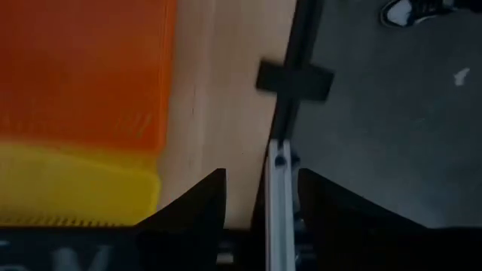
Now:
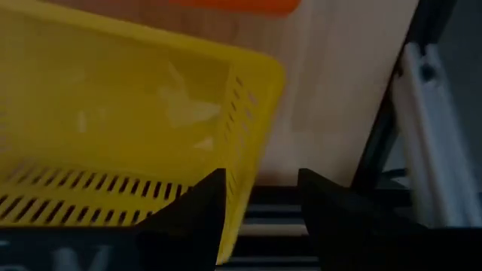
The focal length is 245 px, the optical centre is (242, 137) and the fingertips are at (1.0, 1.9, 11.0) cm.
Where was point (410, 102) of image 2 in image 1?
[268, 181]
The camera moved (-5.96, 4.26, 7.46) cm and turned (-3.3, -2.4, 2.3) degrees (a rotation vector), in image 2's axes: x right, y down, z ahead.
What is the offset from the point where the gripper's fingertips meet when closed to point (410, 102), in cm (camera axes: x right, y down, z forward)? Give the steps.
In image 1: (268, 181)
Lens distortion: small
Without the rotation = (268, 181) rotated by (3.3, 2.4, -2.3) degrees = (280, 165)
Shift in x = 280 − 410 = -130 px
Pixels from centre = 280 − 242 = 38 px
Depth = (focal length × move right − pixels from centre × move ahead) ÷ shift = (245 × (-5.96) − 38 × 7.46) ÷ (-130) = (-1460.2 − 283.48) ÷ (-130) = -1743.68 ÷ (-130) = 13.4 cm
Right of the camera = (x − centre x) × depth ÷ focal length = (410 − 242) × 13.4 ÷ 245 = 9.2 cm
Down from the camera = (y − centre y) × depth ÷ focal length = (102 − 137) × 13.4 ÷ 245 = -1.9 cm
From the fingertips = (right, down, depth) − fingertips = (9.2, -1.9, 13.4) − (1.0, 1.9, 11.0) = (8.2, -3.8, 2.4) cm
Between the fingers? no
